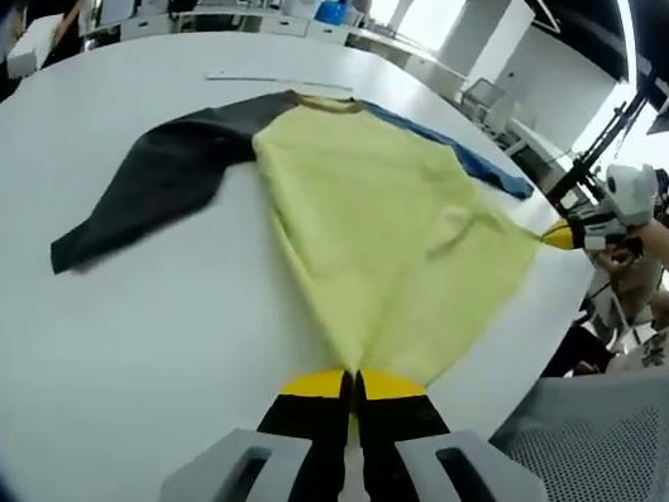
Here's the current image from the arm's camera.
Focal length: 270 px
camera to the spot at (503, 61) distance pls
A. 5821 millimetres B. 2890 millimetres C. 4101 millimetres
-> B
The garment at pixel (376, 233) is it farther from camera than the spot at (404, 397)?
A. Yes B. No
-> A
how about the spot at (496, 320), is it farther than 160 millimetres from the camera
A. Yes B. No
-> A
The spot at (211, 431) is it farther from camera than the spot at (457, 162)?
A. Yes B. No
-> B
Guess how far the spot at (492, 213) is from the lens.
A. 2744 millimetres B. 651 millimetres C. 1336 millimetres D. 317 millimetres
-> D
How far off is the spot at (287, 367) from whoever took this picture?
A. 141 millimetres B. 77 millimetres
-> A
